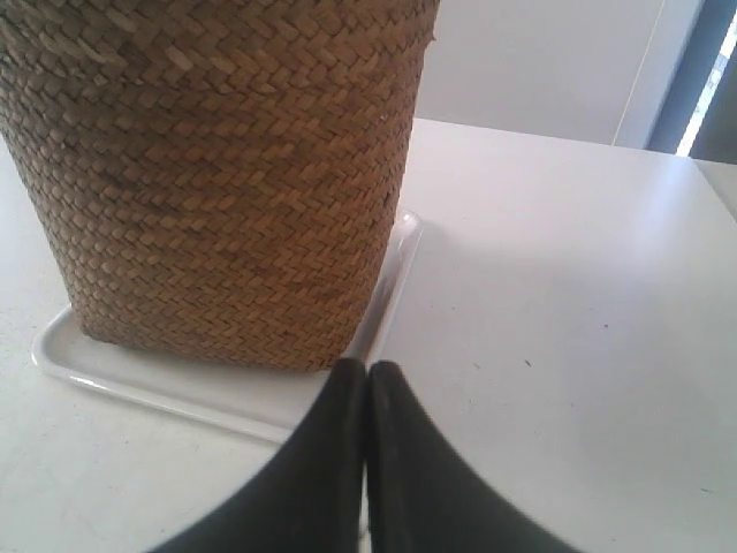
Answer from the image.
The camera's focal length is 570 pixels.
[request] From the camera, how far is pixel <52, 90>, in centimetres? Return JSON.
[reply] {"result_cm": 22.0}
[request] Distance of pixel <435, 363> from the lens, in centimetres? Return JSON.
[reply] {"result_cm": 34.8}
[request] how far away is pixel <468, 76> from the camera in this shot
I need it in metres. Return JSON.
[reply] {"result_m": 0.960}
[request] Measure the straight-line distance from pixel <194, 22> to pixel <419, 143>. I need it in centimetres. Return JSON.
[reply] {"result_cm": 45.3}
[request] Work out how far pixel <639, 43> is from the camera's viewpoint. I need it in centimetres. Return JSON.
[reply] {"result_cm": 87.4}
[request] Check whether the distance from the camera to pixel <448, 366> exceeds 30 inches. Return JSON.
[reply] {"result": false}
